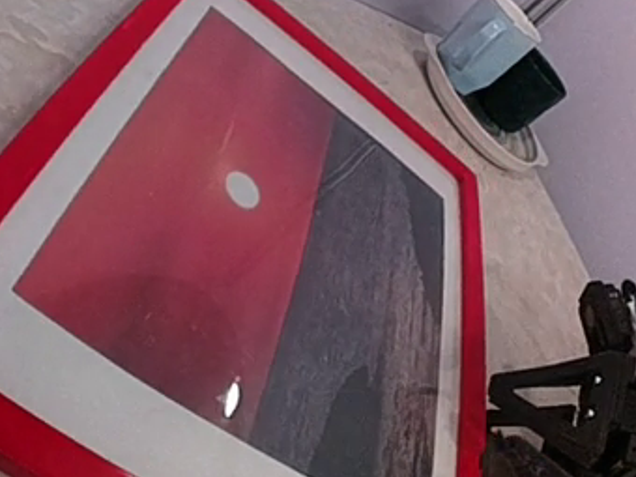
**Question:** Which one is closer up, pixel (27,438) or pixel (163,126)?
**Answer:** Pixel (27,438).

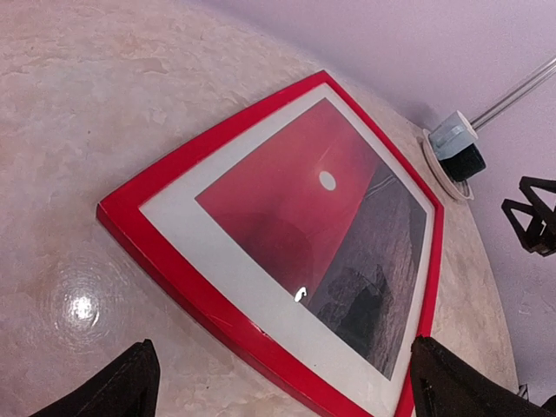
**Question:** Which one is closer up, pixel (346,393) or pixel (294,212)?
**Answer:** Pixel (346,393).

